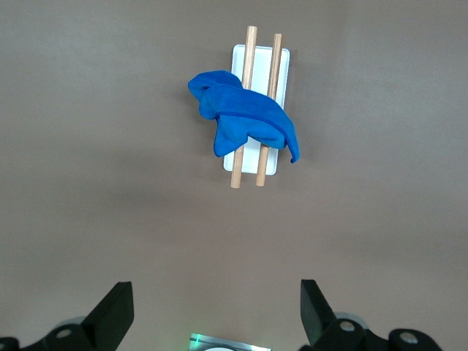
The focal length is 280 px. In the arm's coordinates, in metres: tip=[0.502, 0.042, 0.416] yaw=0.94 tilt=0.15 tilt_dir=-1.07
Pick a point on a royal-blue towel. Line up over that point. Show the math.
Royal-blue towel: at (243, 112)
Where the gripper would land: (241, 176)
Gap right in the picture ≈ 0.005 m
Gap up in the picture ≈ 0.099 m
Picture right, in the arm's axes = (cos(yaw), sin(yaw)) = (cos(0.94), sin(0.94)) = (0.590, 0.808)
Picture up, in the arm's axes = (-sin(yaw), cos(yaw)) = (-0.808, 0.590)
Move = gap right * picture right + gap up * picture up = 0.005 * (0.590, 0.808) + 0.099 * (-0.808, 0.590) = (-0.077, 0.062) m
New position = tip + move = (0.502, 0.042) + (-0.077, 0.062) = (0.425, 0.104) m
Distance to move = sqrt((-0.077)^2 + 0.062^2) = 0.099 m
Lined up already (within 0.02 m)? 0.099 >= 0.02, so no
